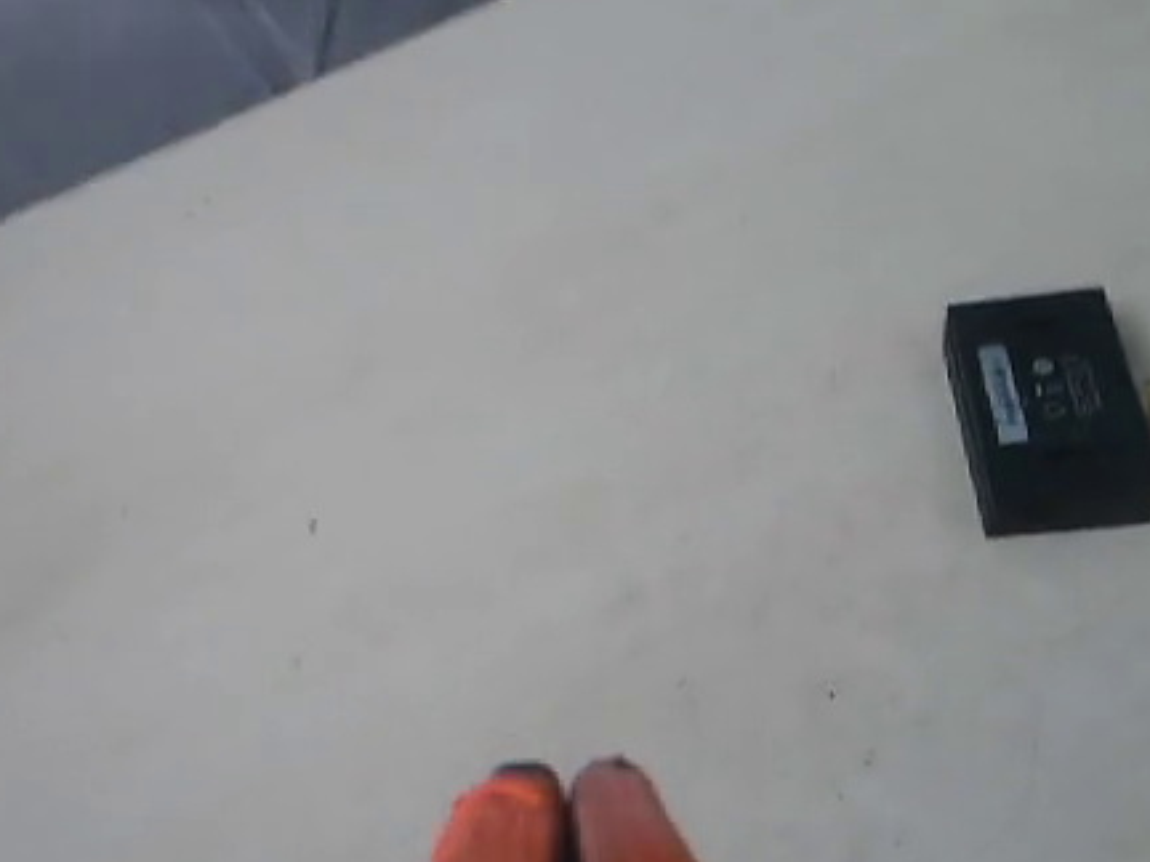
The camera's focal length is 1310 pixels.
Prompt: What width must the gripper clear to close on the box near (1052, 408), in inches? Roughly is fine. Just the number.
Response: 2

